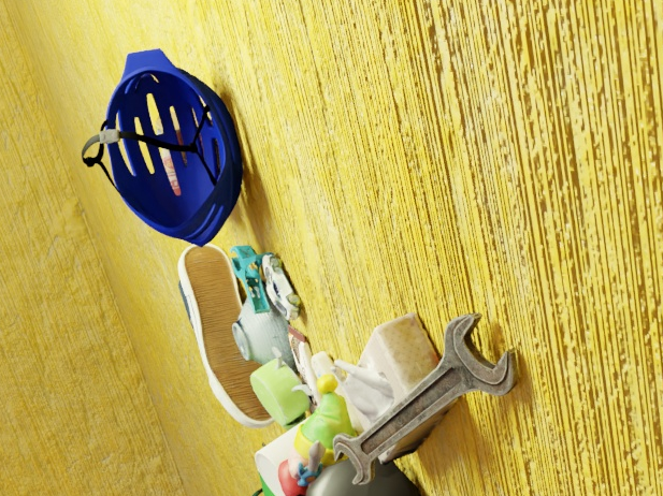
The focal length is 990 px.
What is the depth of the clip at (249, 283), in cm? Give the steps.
Edge pixels: (244, 245), (255, 312)
Actual size across the line of sight ≈ 9.0 cm
Size in pixels = √((255 - 244)² + (312 - 245)²) = 68 px
Distance = focal length × actual size / size in pixels = 990 × 9.0 / 68 = 131.0 cm
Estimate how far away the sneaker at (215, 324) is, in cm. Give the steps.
Edge pixels: (199, 245), (246, 426)
Actual size across the line of sight ≈ 27.5 cm
Size in pixels = √((246 - 199)² + (426 - 245)²) = 187 px
Distance = focal length × actual size / size in pixels = 990 × 27.5 / 187 = 145.6 cm
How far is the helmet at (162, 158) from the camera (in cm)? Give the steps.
Edge pixels: (107, 104), (237, 201)
Actual size across the line of sight ≈ 18.4 cm
Size in pixels = √((237 - 107)² + (201 - 104)²) = 162 px
Distance = focal length × actual size / size in pixels = 990 × 18.4 / 162 = 112.4 cm
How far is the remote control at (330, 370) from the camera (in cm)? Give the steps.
Edge pixels: (314, 353), (365, 425)
Actual size across the line of sight ≈ 10.3 cm
Size in pixels = √((365 - 314)² + (425 - 353)²) = 88 px
Distance = focal length × actual size / size in pixels = 990 × 10.3 / 88 = 115.9 cm
